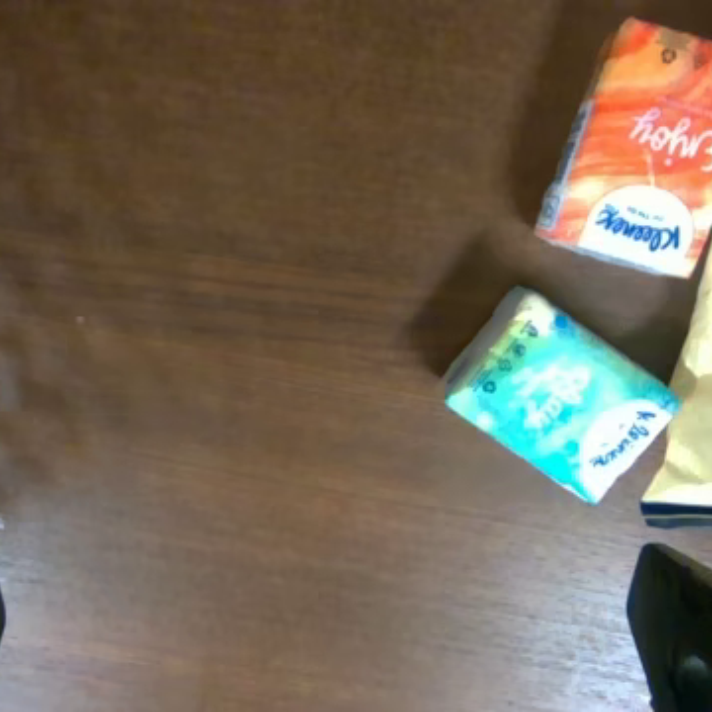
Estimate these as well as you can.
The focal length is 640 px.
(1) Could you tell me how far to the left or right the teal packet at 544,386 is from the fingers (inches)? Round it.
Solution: 3 in to the right to line up with the teal packet at 544,386.
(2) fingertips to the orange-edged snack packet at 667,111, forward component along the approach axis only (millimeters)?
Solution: 155 mm forward.
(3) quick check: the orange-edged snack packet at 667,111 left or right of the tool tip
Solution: Looks like right.
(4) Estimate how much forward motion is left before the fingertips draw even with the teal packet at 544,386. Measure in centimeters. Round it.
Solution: 14 cm.
